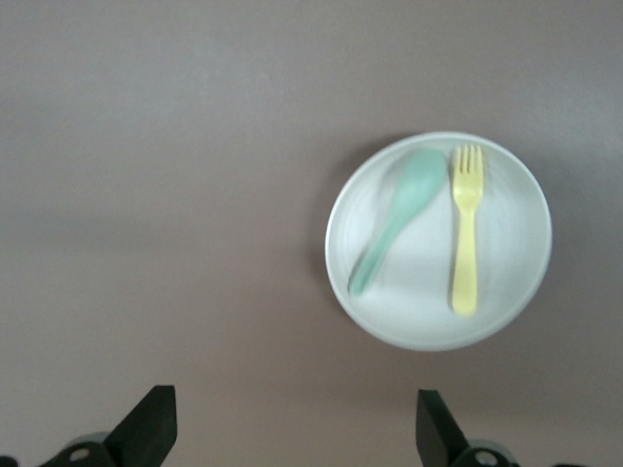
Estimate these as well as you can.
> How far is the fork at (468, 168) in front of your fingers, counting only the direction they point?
20.7 centimetres
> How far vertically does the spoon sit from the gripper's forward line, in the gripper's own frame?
11.7 centimetres up
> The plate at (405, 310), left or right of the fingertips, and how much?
9.2 centimetres to the right
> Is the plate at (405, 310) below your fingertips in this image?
no
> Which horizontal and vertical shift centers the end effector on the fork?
13.8 centimetres to the right and 12.3 centimetres up
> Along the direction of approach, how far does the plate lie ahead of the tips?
24.1 centimetres
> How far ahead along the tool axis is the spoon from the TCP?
20.0 centimetres
